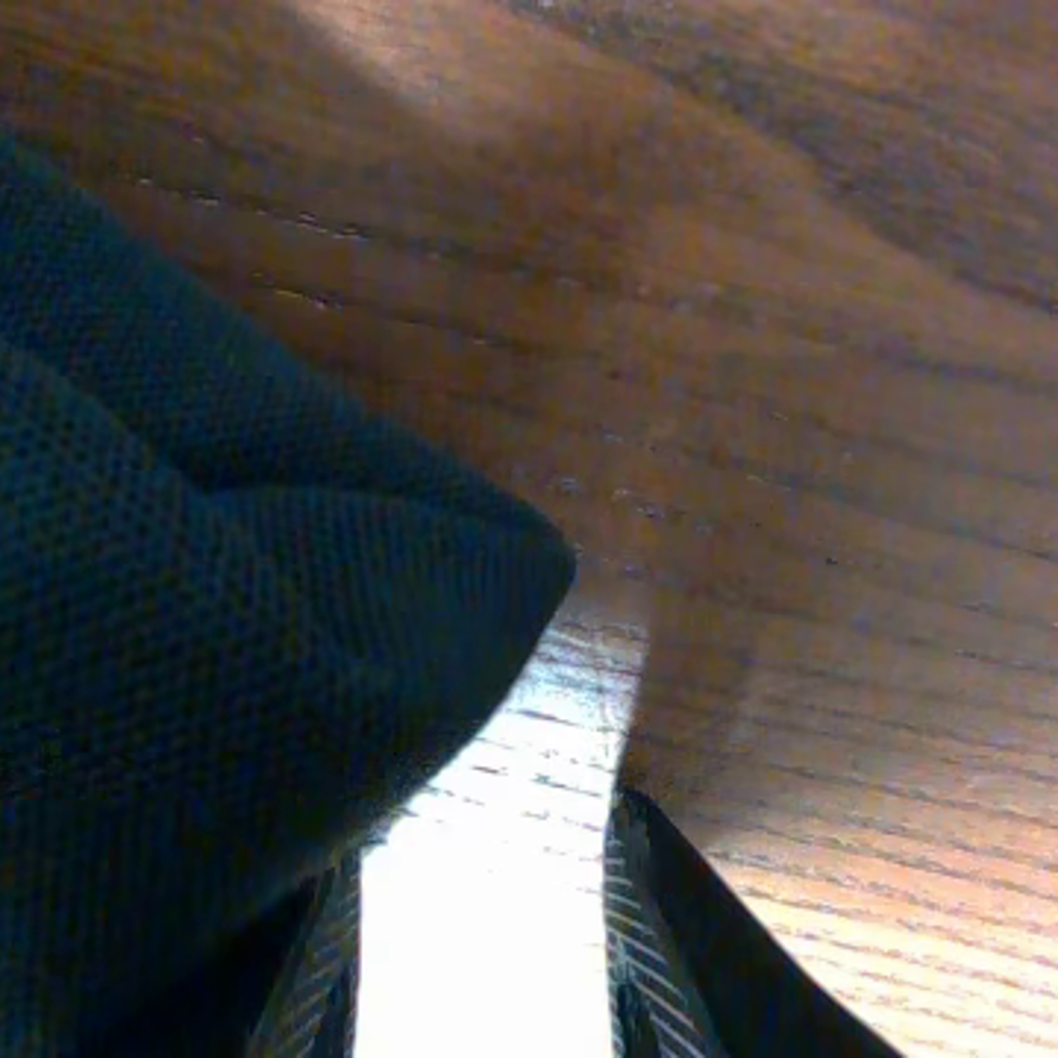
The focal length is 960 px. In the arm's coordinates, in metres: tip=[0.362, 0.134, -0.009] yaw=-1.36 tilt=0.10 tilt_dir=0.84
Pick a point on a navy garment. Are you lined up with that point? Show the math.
Navy garment: at (36, 615)
Where the gripper would land: (477, 846)
Error right in the picture ≈ -0.023 m
Error up in the picture ≈ 0.042 m
Picture right, in the arm's axes = (cos(yaw), sin(yaw)) = (cos(-1.36), sin(-1.36)) = (0.209, -0.978)
Picture up, in the arm's axes = (-sin(yaw), cos(yaw)) = (0.978, 0.209)
Move = error right × picture right + error up × picture up = -0.023 × (0.209, -0.978) + 0.042 × (0.978, 0.209) = (0.036, 0.031) m
New position = tip + move = (0.362, 0.134) + (0.036, 0.031) = (0.398, 0.165) m
Distance to move = √(0.036² + 0.031²) = 0.048 m
Lined up (within 0.02 m)? 0.048 ≥ 0.02, so no
